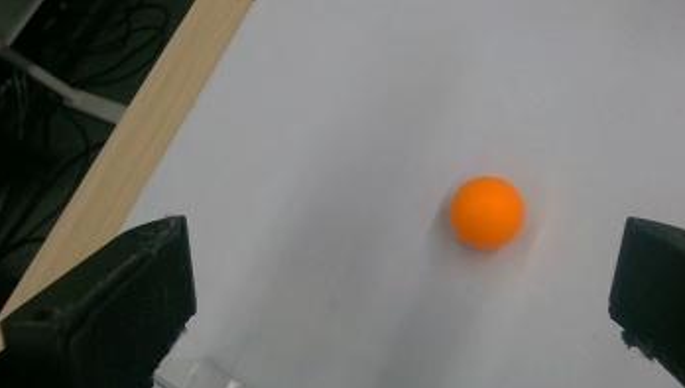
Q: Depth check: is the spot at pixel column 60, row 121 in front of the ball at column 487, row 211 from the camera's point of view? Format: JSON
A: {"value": false}
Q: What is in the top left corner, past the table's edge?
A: There are dark, tangled cables there.
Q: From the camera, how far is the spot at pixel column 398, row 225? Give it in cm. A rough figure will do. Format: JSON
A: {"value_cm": 28}
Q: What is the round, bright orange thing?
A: It is a small ball, like a ping-pong ball.
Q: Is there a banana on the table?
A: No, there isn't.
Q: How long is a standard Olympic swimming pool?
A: An Olympic swimming pool is 50 metres long.
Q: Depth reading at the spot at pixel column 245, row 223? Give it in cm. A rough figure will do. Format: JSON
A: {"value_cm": 32}
